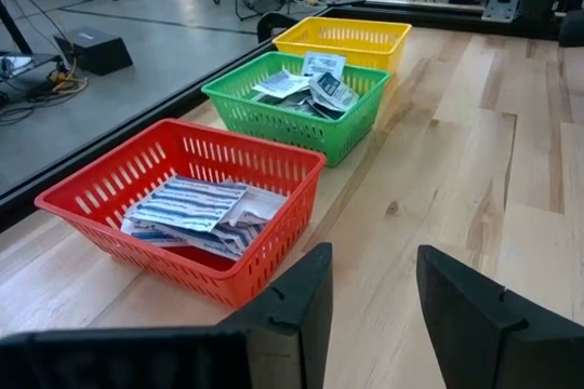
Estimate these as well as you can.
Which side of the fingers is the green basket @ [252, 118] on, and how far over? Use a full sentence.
To be in line with the green basket @ [252, 118], the fingertips should slide 10.0 cm to the left.
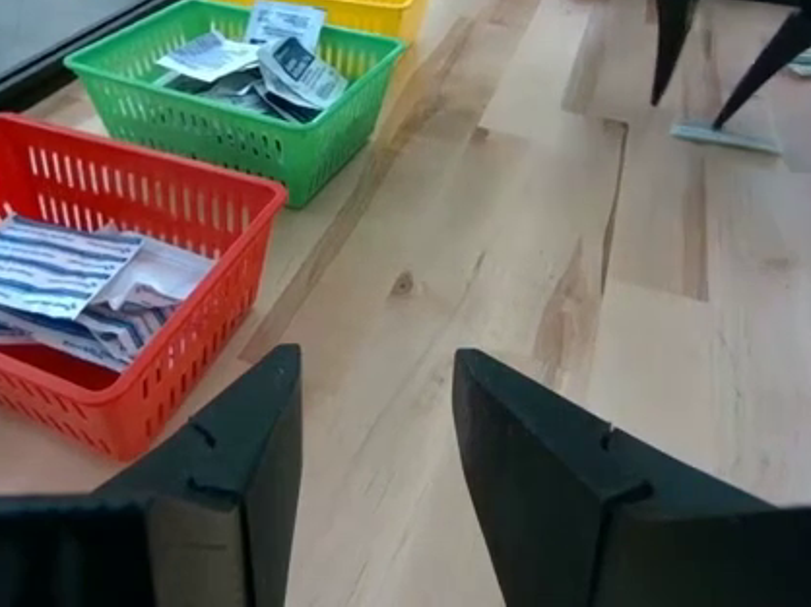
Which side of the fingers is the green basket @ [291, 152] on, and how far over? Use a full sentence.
To be in line with the green basket @ [291, 152], the fingertips should slide 2.7 cm to the left.
